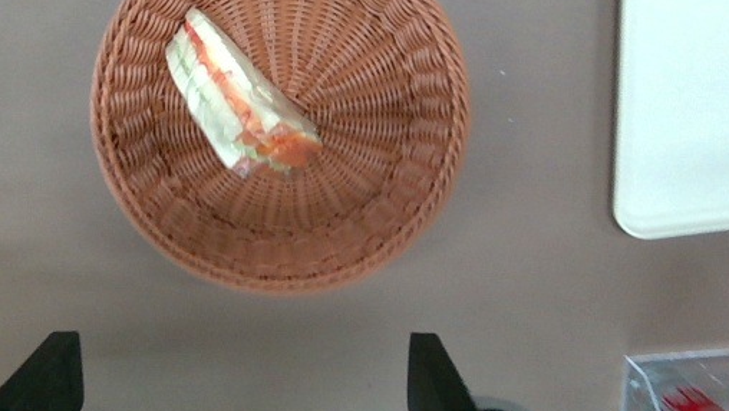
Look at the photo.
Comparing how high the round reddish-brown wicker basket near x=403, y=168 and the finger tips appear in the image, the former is higher.
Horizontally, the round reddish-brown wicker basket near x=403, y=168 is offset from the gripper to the right.
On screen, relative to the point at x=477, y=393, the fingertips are higher.
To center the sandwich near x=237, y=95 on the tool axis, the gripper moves 24 mm to the left and 61 mm up.
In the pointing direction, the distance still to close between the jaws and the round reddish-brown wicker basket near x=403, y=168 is 315 mm.
